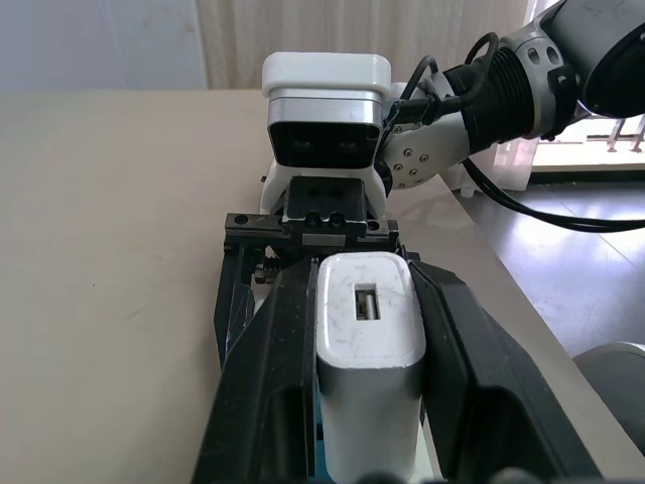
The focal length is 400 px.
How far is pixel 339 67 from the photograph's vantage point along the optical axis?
0.143 m

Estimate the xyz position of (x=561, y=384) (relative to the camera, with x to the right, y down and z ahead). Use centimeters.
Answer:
(10.7, 6.3, 17.5)

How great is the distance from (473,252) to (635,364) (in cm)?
16.2

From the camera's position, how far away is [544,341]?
0.196m

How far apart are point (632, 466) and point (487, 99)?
19.4 cm

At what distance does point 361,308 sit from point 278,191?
116mm

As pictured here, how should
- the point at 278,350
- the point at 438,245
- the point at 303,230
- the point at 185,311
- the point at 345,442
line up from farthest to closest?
the point at 438,245
the point at 185,311
the point at 303,230
the point at 345,442
the point at 278,350

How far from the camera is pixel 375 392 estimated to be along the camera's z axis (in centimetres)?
7.6

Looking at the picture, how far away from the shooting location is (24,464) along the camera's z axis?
142 mm

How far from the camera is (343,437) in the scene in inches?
3.34

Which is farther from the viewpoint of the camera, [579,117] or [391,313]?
[579,117]

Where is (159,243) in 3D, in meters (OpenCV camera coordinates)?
(-0.106, 0.000, 0.258)

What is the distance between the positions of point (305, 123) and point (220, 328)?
3.53 inches

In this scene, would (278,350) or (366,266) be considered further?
(366,266)

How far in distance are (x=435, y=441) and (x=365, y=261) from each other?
0.138 ft

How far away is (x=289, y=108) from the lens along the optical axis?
144 mm

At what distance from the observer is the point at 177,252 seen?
25.0cm

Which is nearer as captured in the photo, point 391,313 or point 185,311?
point 391,313

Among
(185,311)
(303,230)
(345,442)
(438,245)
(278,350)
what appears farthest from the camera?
(438,245)

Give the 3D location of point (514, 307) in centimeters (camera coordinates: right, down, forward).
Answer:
(10.6, 3.5, 21.7)

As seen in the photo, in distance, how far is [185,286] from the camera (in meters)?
0.224

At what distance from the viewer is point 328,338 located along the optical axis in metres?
0.078

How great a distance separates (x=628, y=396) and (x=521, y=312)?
0.483 feet
